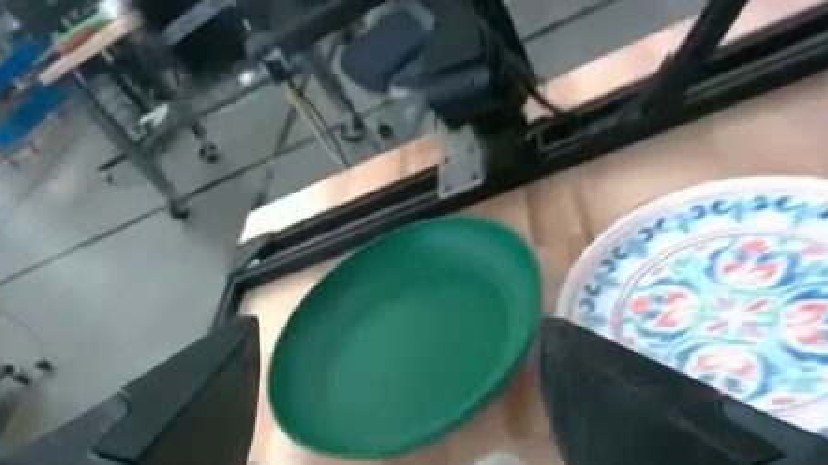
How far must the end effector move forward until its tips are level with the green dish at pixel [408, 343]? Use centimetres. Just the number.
37.3
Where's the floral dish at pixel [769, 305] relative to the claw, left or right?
right
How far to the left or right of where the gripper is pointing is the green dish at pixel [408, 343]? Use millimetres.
44 to the right
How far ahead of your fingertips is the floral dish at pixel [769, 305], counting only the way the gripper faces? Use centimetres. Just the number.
25.3
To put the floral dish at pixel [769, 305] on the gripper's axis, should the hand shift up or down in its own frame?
down
